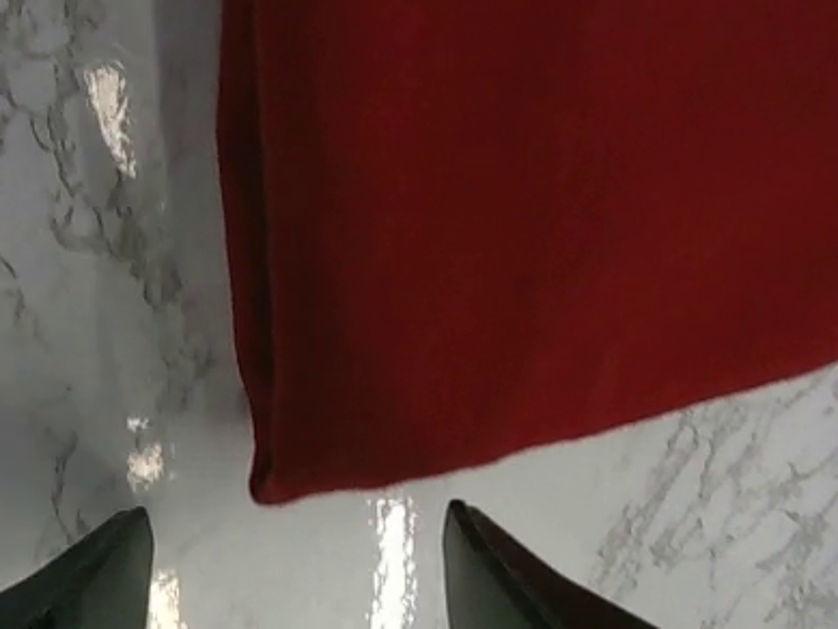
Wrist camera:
How far to the side of the end effector does the red cloth @ (576, 169) lie (centimeters)? No need to be exact. Digits only. Positive means left. -5
Is the red cloth @ (576, 169) beyond where the jaws end up after a 3 cm advance along their pointing direction? yes
